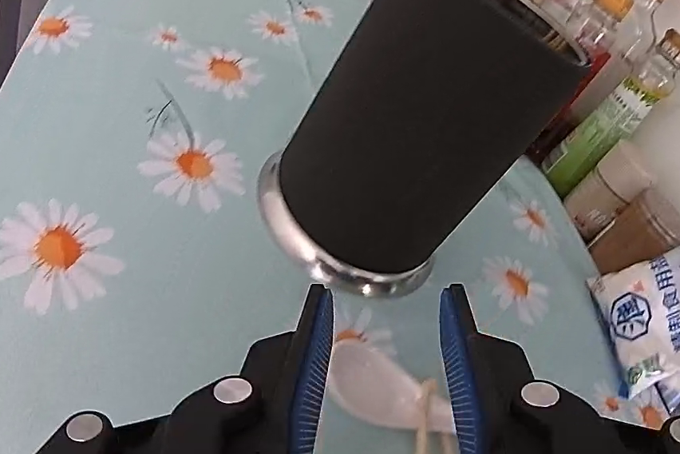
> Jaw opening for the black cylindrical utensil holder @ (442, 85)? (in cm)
9.7cm
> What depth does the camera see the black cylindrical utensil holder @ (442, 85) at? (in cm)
19.8cm
